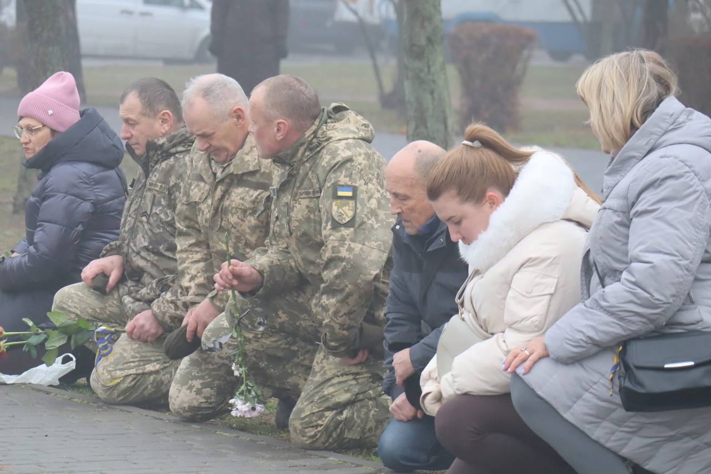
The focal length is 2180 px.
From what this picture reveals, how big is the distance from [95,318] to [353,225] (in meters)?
3.10

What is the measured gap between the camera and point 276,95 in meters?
9.90

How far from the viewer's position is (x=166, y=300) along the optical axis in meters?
11.1

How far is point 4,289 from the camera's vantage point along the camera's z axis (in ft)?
40.3

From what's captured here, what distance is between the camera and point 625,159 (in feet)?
23.3

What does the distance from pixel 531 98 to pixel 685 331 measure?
119 feet

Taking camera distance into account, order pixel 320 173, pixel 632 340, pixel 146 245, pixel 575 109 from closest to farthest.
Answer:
pixel 632 340, pixel 320 173, pixel 146 245, pixel 575 109

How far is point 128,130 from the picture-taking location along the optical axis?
11.8m

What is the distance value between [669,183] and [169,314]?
4.83m

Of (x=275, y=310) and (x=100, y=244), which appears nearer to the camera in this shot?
(x=275, y=310)

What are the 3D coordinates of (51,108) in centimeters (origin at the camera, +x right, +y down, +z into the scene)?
(-171, -72, 1229)

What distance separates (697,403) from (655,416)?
0.29 m

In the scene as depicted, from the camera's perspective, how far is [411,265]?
29.0ft

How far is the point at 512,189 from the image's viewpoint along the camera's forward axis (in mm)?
7661

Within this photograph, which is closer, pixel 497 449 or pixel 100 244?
pixel 497 449

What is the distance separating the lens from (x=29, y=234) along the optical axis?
40.5ft

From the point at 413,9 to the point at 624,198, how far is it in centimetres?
964

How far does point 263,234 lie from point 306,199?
0.87 m

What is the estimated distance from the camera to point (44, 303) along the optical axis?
40.5 ft

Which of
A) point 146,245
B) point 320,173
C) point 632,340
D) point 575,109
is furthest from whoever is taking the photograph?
point 575,109

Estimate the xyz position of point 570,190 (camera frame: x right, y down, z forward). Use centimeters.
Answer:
(76, -16, 774)

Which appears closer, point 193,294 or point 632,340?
point 632,340

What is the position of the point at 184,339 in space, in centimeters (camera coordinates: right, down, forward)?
(-85, 51, 1080)
